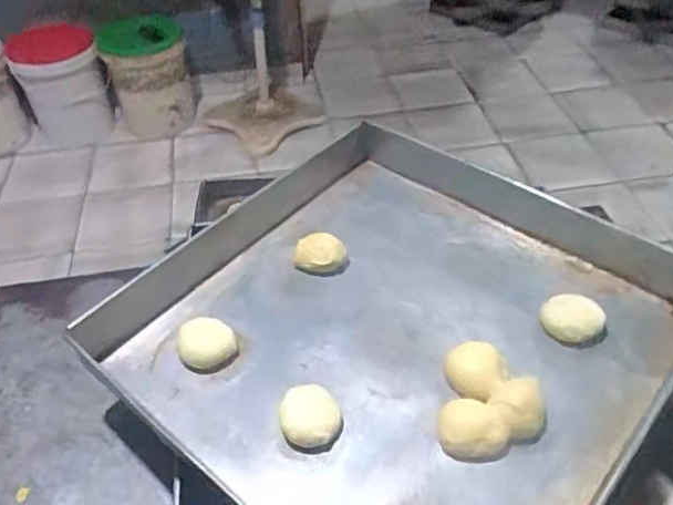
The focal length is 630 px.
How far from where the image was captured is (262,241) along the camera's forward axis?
75.4 centimetres

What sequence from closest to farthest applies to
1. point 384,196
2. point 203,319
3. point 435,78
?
point 203,319 → point 384,196 → point 435,78

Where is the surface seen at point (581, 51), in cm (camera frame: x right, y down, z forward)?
(97.7, -80.1, 252.7)

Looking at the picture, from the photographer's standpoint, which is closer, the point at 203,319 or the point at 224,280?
the point at 203,319

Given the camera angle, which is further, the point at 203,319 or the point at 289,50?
the point at 289,50

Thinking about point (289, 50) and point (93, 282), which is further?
point (289, 50)

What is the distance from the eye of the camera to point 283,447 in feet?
1.83

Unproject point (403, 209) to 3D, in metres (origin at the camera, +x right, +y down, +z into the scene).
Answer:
(0.083, -0.053, 0.778)

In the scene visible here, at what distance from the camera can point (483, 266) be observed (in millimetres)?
708

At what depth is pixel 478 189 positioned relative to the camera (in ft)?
2.48

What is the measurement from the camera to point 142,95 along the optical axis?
225.0 cm

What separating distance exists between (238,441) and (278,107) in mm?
1888

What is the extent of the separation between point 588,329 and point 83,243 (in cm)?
211.3

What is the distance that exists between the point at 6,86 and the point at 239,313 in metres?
1.99

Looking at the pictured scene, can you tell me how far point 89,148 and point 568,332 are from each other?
85.32 inches

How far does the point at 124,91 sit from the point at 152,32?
17.82 inches

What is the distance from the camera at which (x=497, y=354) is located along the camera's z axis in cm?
60.7

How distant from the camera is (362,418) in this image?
56.9cm

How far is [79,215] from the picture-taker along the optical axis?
2.38 m

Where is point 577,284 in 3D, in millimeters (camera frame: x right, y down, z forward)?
(259, 34, 683)

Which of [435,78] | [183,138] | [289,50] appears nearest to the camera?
[183,138]

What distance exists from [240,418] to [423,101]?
85.38 inches

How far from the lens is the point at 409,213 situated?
769 mm
